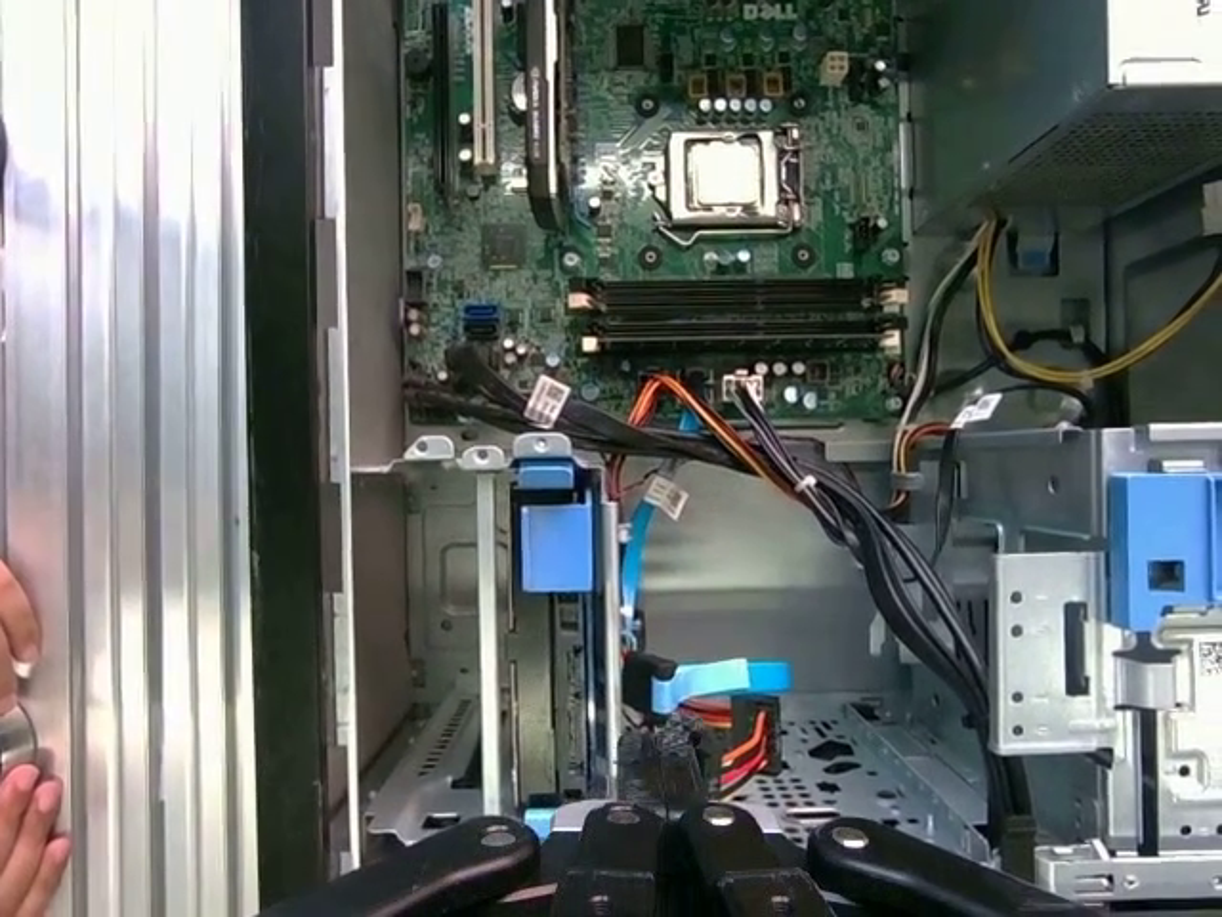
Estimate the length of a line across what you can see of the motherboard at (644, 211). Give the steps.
Real span: about 24.4 cm
Edge pixels: (403, 211), (900, 211)
Apparent span = 900 - 403 = 497 px
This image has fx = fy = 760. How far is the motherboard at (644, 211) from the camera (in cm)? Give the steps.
Distance = focal length * real span / apparent span = 760 * 24.4 / 497 = 37.3 cm
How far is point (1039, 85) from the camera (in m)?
0.27
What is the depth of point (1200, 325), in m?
0.32
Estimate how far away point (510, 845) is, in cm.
10.3
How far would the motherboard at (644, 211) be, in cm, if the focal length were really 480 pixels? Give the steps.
Distance = focal length * real span / apparent span = 480 * 24.4 / 497 = 23.6 cm
